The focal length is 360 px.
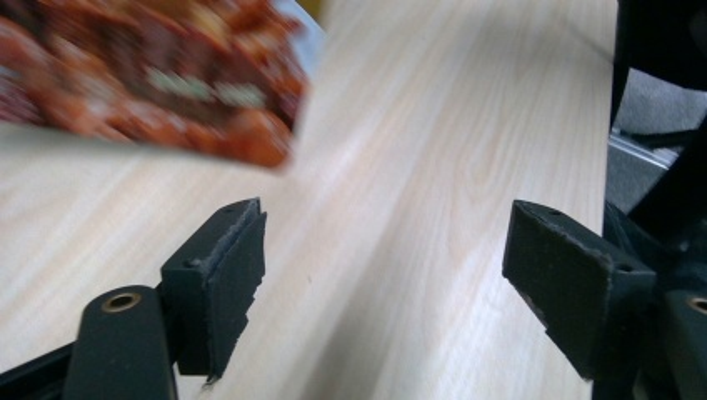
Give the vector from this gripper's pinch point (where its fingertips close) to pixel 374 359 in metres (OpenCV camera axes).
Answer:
(-0.001, 0.056, 0.031)

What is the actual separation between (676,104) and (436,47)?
1.615 metres

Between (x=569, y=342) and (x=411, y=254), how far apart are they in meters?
0.097

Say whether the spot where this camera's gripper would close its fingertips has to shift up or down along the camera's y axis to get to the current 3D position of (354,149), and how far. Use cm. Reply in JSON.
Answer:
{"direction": "up", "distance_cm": 3.5}

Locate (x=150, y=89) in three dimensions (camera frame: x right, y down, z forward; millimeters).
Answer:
(-90, -49, 159)

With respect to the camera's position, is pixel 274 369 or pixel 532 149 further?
pixel 532 149

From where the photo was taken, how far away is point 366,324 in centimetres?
15.1

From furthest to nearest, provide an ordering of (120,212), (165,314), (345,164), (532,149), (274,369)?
(532,149), (345,164), (120,212), (274,369), (165,314)

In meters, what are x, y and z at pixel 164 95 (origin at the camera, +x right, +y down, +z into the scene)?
(-0.085, -0.047, 0.162)

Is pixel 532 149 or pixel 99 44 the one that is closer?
pixel 99 44

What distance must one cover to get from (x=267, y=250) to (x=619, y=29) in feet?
1.142

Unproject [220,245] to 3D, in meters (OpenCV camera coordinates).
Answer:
(-0.028, 0.010, 0.076)

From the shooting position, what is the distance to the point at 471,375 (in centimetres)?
14.6

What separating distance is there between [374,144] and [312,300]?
0.093 meters

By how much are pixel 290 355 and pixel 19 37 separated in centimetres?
16.4

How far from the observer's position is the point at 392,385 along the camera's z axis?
0.140 meters

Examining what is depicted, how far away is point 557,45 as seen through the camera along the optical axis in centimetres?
28.1

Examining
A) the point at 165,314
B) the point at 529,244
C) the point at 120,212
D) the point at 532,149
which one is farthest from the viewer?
the point at 532,149

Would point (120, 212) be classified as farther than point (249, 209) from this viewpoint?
Yes

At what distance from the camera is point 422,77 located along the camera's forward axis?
23.8 cm

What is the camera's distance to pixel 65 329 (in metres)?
0.134

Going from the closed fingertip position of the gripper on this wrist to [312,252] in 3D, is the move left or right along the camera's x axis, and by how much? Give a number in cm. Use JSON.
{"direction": "left", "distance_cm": 2.8}

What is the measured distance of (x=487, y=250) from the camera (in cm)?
17.7

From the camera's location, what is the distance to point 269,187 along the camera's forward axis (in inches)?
7.02

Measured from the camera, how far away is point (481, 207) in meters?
0.190

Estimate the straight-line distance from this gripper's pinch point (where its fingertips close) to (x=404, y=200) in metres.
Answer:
0.074

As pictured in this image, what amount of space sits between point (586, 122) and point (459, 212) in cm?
12.6
